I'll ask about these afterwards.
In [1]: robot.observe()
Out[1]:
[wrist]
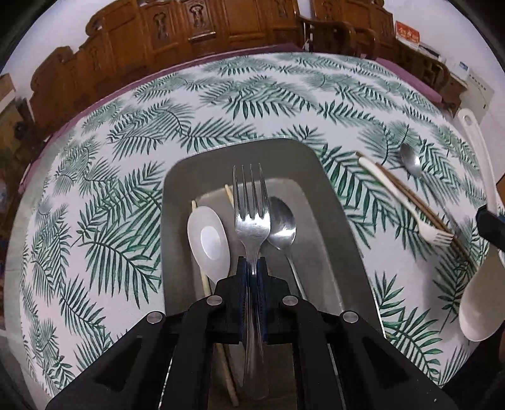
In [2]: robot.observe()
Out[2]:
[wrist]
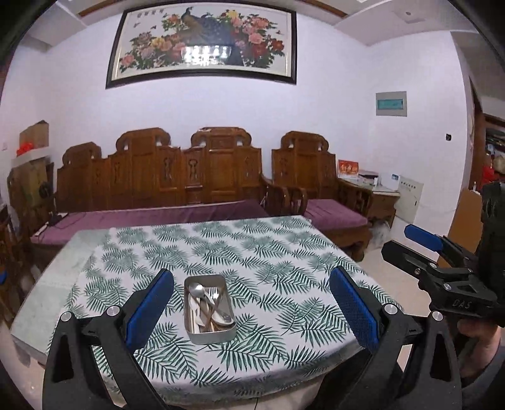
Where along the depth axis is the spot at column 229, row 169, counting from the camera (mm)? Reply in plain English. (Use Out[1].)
The camera sees the spot at column 229, row 169 at a depth of 176 mm.
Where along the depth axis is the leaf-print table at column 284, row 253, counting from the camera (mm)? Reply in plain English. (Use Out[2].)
The leaf-print table at column 284, row 253 is at a depth of 780 mm.
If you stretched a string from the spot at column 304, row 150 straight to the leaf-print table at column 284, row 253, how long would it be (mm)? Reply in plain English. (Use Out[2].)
Measured point to point, the spot at column 304, row 150 and the leaf-print table at column 284, row 253 are 1306 mm apart.
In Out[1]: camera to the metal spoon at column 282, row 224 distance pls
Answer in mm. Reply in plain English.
The metal spoon at column 282, row 224 sits 158 mm from the camera.
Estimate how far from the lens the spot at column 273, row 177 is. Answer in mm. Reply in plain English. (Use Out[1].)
The spot at column 273, row 177 lies at roughly 195 mm from the camera.
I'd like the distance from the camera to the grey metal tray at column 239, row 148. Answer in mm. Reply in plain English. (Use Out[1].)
Relative to the camera, the grey metal tray at column 239, row 148 sits at a depth of 158 mm.
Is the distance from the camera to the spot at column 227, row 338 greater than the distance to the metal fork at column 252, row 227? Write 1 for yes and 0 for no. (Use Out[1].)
0
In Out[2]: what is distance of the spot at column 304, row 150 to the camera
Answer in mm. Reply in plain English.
From the lens, the spot at column 304, row 150 is about 1759 mm away.
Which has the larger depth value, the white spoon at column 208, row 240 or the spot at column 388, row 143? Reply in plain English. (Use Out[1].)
Out of the white spoon at column 208, row 240 and the spot at column 388, row 143, the one further from the camera is the spot at column 388, row 143.
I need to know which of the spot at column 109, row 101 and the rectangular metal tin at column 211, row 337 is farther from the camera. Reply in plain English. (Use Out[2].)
Ranking the spot at column 109, row 101 and the rectangular metal tin at column 211, row 337 by depth, the farther comes out as the spot at column 109, row 101.
